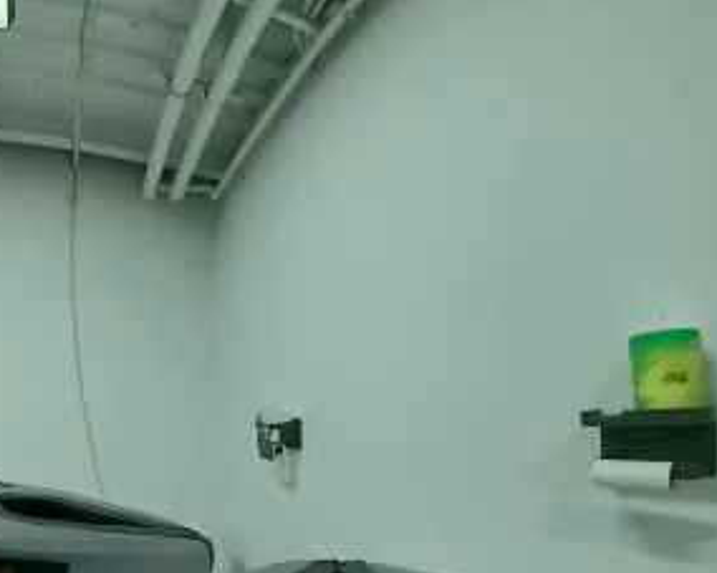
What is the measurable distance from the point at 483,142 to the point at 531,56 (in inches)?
8.17

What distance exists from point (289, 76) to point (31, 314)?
1.914 metres

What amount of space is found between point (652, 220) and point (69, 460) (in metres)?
2.614

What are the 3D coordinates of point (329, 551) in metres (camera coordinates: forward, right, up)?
(1.026, -0.091, -0.841)

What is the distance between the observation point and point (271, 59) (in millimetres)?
1934

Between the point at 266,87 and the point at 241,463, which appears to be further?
the point at 266,87

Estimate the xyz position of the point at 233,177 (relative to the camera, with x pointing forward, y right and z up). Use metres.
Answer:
(2.392, -0.774, 0.704)

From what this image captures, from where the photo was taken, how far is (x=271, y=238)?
5.691 feet

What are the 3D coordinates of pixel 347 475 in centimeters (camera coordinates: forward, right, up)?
(102.1, -3.1, -55.0)

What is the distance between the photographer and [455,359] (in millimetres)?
782

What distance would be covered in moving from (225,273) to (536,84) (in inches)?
77.01

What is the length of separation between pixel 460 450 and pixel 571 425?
25.2 cm

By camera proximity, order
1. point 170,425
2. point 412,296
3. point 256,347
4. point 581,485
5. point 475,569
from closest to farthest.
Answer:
point 581,485 < point 475,569 < point 412,296 < point 256,347 < point 170,425

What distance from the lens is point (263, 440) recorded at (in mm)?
1319

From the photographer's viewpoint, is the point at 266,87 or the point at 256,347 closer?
the point at 256,347

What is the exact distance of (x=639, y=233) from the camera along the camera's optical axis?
0.529 m

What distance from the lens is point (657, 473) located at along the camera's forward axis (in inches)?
14.10

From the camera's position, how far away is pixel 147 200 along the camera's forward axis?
2.485m

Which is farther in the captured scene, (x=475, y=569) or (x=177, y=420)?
(x=177, y=420)

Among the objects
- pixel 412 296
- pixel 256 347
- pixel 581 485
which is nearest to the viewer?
pixel 581 485

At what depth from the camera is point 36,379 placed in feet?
5.719

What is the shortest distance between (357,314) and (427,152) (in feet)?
1.550

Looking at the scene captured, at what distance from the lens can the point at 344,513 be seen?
996 mm
